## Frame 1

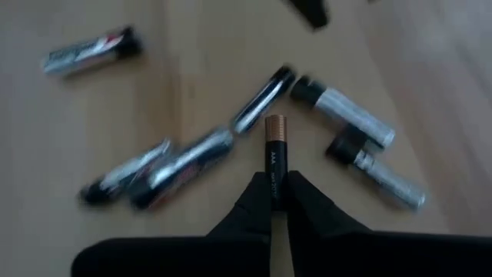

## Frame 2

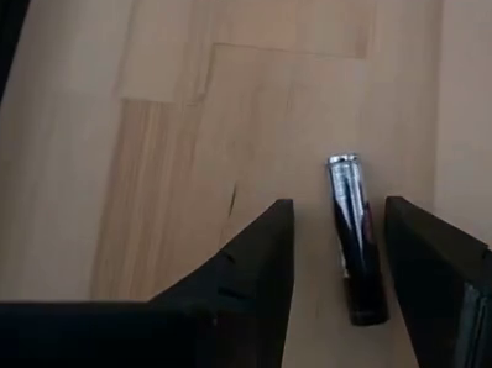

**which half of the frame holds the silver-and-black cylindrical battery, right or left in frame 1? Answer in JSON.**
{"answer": "left"}

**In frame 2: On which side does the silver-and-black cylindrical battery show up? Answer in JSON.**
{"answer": "right"}

